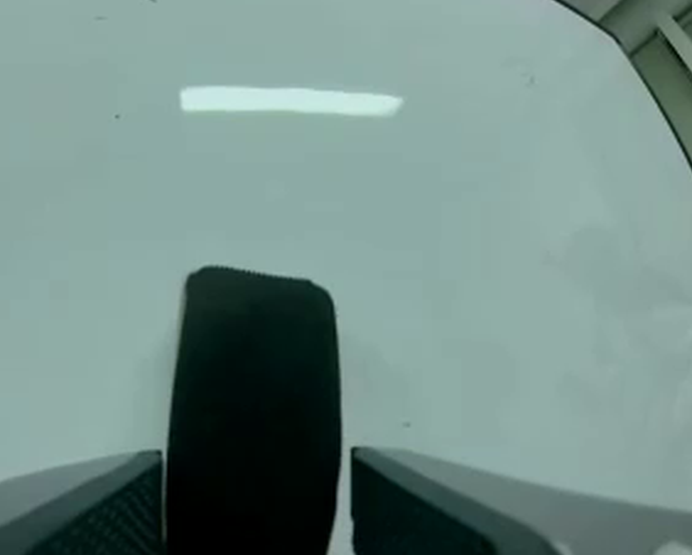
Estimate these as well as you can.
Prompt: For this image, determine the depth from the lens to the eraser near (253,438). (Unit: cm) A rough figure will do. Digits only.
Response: 8

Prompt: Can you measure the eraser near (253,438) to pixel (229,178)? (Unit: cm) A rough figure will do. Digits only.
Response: 11

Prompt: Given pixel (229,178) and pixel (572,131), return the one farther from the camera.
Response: pixel (572,131)

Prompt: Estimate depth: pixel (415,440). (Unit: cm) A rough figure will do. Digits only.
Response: 15

